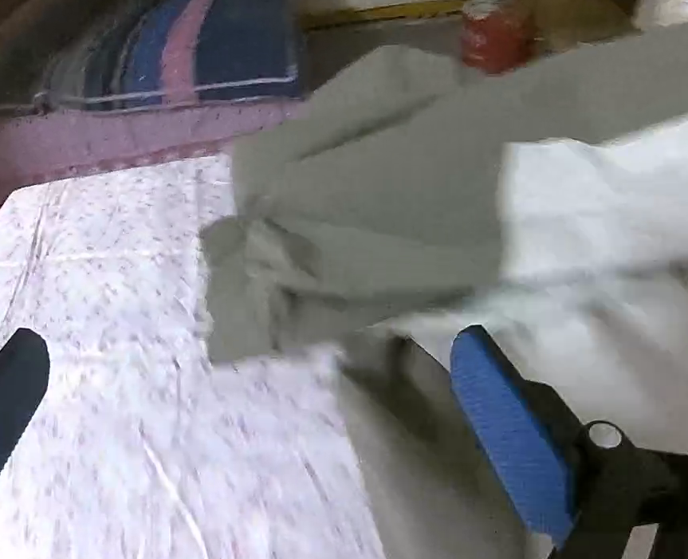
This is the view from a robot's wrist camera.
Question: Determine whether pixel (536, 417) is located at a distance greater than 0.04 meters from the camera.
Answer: Yes.

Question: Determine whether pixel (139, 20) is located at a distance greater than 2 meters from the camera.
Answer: No.

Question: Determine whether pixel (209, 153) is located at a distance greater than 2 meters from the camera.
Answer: No.

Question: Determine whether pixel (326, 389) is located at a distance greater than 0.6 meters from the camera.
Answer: No.

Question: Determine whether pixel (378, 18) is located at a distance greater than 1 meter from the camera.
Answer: Yes.

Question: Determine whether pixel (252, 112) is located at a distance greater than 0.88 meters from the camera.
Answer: Yes.

